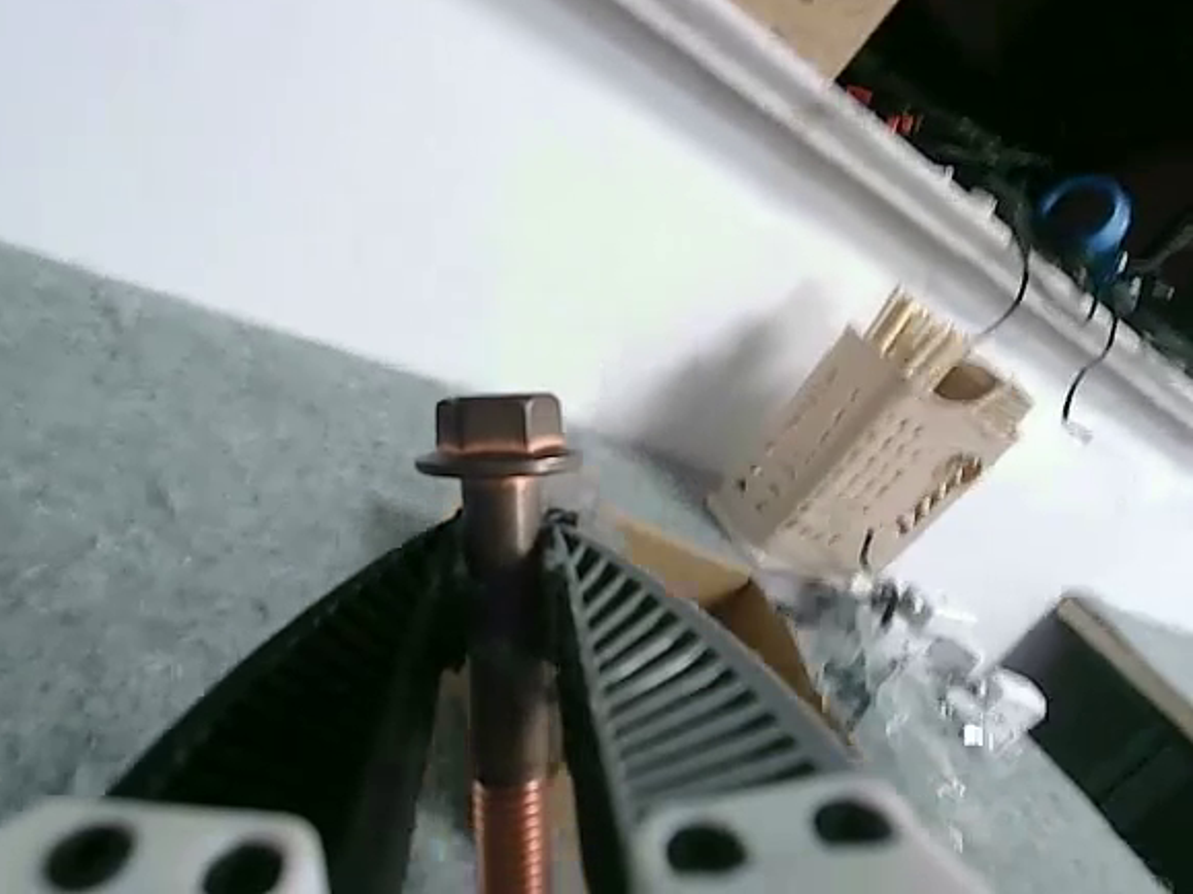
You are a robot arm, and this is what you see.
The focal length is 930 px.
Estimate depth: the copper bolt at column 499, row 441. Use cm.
The copper bolt at column 499, row 441 sits about 13.0 centimetres away.
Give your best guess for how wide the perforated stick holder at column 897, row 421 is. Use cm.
19.7 centimetres wide.
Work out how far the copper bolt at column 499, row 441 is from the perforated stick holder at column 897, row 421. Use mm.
518 millimetres
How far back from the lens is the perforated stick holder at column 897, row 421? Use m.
0.591 metres or so.
